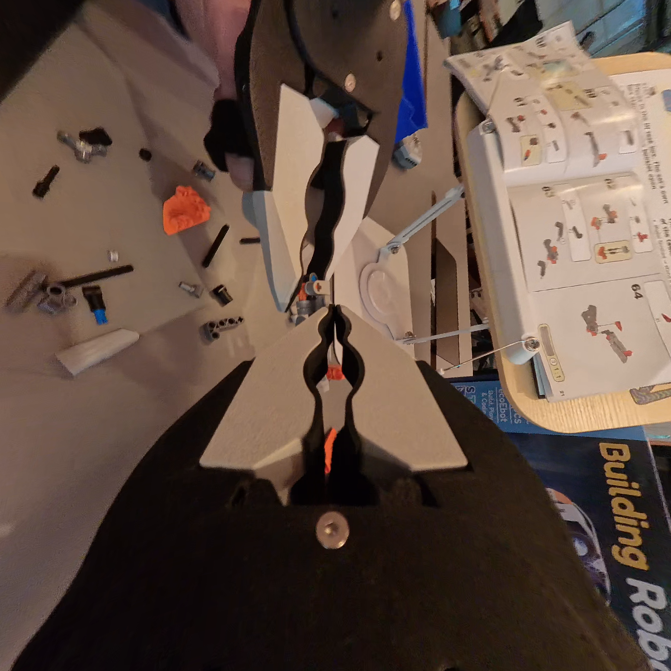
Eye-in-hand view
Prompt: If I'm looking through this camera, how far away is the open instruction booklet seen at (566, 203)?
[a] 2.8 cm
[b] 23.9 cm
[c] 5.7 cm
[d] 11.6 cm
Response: [b]

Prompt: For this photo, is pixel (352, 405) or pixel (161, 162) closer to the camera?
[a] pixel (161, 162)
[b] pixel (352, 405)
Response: [b]

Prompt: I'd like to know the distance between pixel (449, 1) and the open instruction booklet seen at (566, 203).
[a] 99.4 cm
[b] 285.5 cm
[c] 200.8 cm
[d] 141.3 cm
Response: [d]

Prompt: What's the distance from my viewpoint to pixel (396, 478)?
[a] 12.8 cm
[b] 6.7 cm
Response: [b]

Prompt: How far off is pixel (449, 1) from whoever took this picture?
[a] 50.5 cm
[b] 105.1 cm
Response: [b]

